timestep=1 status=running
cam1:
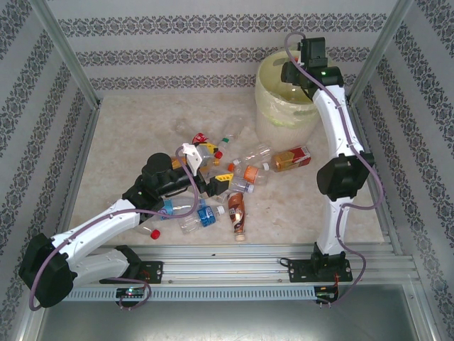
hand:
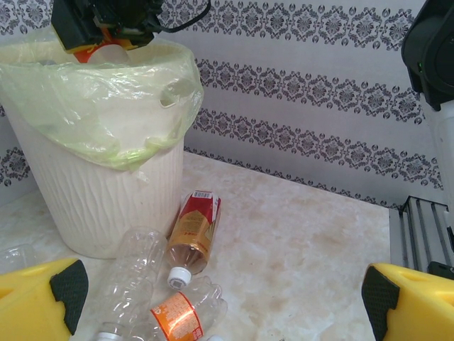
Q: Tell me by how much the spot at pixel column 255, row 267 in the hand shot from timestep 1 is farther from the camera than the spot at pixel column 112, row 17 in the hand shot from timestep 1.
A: Roughly 13.9 cm.
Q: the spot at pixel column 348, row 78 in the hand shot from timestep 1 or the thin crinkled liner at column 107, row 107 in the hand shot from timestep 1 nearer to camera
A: The thin crinkled liner at column 107, row 107 in the hand shot from timestep 1.
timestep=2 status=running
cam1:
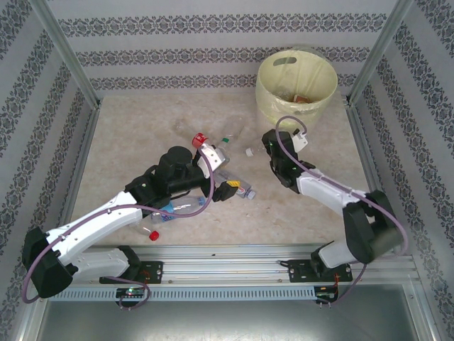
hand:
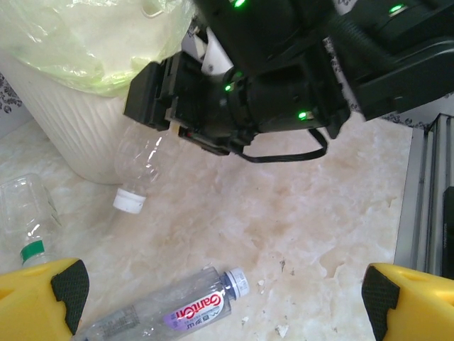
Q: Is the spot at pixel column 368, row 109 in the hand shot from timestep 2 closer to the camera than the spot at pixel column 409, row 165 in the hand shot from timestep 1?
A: Yep.
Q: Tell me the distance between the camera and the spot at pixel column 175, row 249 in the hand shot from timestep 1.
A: Roughly 40.9 cm.
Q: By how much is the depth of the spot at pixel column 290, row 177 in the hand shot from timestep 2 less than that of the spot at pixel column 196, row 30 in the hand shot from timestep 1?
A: 23.6 cm.
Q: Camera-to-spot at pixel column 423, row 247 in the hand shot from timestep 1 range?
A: Roughly 50.8 cm.
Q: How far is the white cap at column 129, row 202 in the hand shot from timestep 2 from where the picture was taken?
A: Roughly 30.9 cm.
